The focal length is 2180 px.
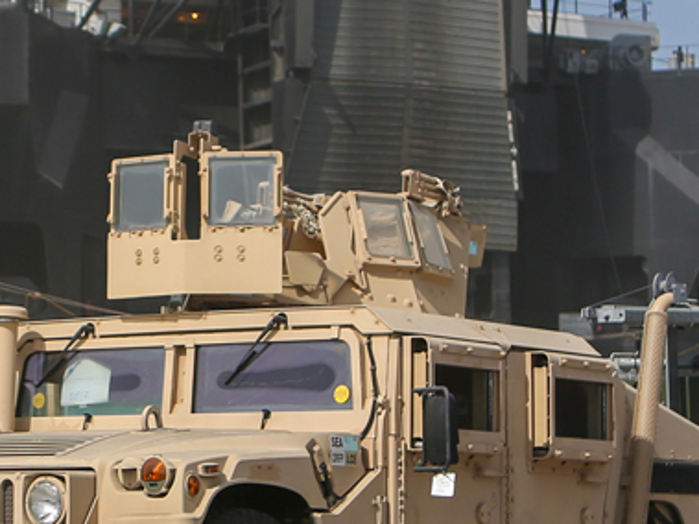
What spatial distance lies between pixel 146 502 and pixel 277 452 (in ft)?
2.49

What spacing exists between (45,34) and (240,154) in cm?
2044

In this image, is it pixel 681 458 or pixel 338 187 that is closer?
pixel 681 458

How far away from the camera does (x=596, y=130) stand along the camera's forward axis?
38.0m

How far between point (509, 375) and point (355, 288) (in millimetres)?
1852

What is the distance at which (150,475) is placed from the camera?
31.0 ft

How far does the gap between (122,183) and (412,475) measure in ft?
11.3

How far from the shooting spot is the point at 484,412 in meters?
11.3

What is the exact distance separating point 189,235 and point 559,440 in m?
2.54

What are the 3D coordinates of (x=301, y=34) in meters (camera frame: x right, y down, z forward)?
(-0.69, -3.33, 31.93)

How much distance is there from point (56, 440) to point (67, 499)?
914mm

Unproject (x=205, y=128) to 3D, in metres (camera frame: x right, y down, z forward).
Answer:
(-0.90, -0.84, 13.71)

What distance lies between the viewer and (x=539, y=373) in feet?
37.7

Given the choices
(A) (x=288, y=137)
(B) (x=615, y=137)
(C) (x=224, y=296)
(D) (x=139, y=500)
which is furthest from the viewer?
(B) (x=615, y=137)

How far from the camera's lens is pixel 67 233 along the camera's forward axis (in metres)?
33.2

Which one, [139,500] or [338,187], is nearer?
[139,500]

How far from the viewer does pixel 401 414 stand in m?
10.6

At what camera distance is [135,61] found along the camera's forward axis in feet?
111

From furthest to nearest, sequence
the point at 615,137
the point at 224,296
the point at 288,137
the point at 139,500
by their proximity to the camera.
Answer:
the point at 615,137 > the point at 288,137 > the point at 224,296 > the point at 139,500

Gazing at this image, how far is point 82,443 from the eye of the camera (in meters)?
10.1

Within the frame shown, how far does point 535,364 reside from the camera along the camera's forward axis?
11509 millimetres

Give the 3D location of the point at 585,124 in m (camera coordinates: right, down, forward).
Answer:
(3.99, -2.35, 38.01)

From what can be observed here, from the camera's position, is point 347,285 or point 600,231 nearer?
point 347,285
